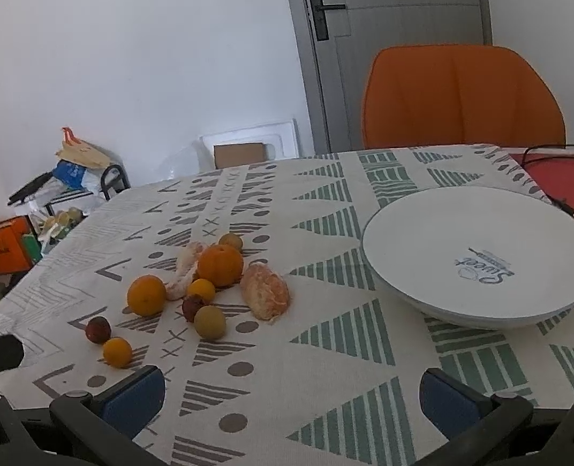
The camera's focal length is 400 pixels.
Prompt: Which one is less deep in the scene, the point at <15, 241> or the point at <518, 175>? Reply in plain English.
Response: The point at <15, 241> and the point at <518, 175> differ in depth, and the closer of them is the point at <518, 175>.

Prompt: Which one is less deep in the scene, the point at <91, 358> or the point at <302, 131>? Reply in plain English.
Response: The point at <91, 358> and the point at <302, 131> differ in depth, and the closer of them is the point at <91, 358>.

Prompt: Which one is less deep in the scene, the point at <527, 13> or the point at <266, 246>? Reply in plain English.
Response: The point at <527, 13> and the point at <266, 246> differ in depth, and the closer of them is the point at <266, 246>.

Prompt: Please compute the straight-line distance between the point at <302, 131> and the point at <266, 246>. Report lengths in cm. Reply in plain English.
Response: The Euclidean distance from the point at <302, 131> to the point at <266, 246> measures 152.4cm.

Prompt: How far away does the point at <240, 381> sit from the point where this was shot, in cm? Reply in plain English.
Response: In camera coordinates, the point at <240, 381> has a depth of 26.8cm.

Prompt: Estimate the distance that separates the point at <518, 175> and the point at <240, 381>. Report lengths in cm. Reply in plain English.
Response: Between the point at <518, 175> and the point at <240, 381>, the distance is 42.4cm.

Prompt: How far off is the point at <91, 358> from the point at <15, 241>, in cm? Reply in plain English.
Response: The straight-line distance between the point at <15, 241> and the point at <91, 358> is 237.3cm.

